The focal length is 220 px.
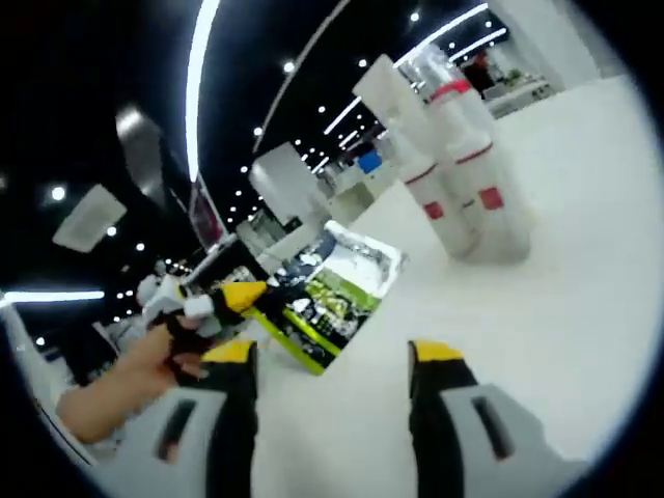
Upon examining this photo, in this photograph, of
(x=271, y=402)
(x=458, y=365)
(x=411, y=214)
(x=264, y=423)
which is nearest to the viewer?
(x=458, y=365)

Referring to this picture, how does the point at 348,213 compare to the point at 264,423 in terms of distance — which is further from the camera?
the point at 348,213

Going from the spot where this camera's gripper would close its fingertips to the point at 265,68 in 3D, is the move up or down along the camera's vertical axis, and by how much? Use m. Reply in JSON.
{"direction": "up", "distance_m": 2.343}

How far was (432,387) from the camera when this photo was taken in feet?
0.210

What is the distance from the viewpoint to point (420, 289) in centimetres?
21.9

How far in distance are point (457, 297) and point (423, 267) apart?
9.0 centimetres

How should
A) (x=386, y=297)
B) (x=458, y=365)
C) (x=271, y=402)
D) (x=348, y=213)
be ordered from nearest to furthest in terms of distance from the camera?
(x=458, y=365) < (x=271, y=402) < (x=386, y=297) < (x=348, y=213)

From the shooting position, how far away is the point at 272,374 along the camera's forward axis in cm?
18.0

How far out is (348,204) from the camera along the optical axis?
2748 millimetres

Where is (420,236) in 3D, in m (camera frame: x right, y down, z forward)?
(0.164, -0.022, 0.385)

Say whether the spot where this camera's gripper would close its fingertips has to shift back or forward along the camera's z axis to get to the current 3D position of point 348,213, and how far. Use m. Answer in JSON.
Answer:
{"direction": "forward", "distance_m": 2.649}

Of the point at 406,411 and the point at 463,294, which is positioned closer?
the point at 406,411

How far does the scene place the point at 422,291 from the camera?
21.6 cm

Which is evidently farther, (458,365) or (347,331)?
(347,331)

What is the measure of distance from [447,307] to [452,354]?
9.9 cm

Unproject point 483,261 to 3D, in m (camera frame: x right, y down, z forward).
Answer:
(0.173, 0.016, 0.206)

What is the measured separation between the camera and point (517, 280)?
0.483ft

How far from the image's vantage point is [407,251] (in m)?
0.340

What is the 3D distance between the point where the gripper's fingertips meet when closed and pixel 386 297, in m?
0.119

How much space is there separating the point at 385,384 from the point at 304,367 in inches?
3.23

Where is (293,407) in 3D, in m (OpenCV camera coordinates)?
(-0.031, 0.123, 0.132)

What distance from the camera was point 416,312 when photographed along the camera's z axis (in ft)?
0.614

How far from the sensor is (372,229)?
588 mm

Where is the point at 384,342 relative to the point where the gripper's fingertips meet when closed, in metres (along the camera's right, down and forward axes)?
(0.032, 0.025, 0.040)

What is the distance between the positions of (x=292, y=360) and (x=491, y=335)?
0.179m

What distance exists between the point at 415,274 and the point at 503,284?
0.384 feet

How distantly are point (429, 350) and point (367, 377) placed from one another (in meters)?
0.072
